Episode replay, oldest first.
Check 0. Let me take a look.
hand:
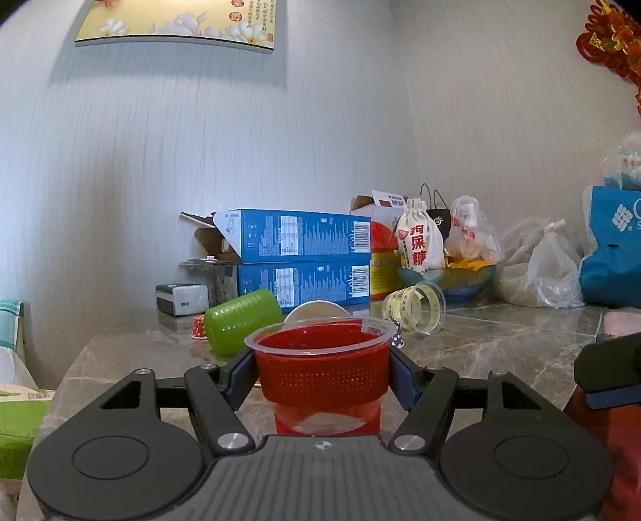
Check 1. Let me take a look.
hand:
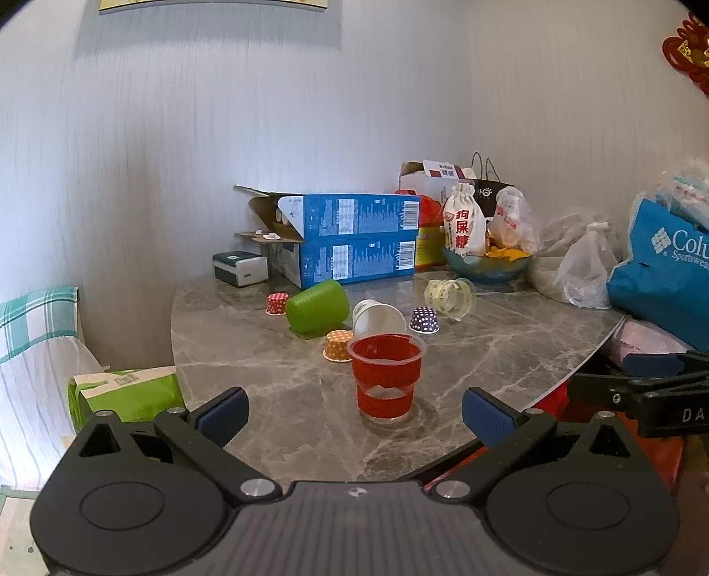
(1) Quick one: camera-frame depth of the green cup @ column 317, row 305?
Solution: It's roughly 48.7 cm from the lens.
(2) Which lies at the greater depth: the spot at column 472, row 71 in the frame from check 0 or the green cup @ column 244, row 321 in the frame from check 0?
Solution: My answer is the spot at column 472, row 71 in the frame from check 0.
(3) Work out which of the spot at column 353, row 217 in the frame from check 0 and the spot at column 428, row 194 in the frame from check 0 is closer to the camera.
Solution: The nearer one is the spot at column 353, row 217 in the frame from check 0.
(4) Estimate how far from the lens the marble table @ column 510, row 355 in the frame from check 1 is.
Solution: About 43.3 cm.
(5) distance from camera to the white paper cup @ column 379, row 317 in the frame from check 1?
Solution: Approximately 42.5 cm.
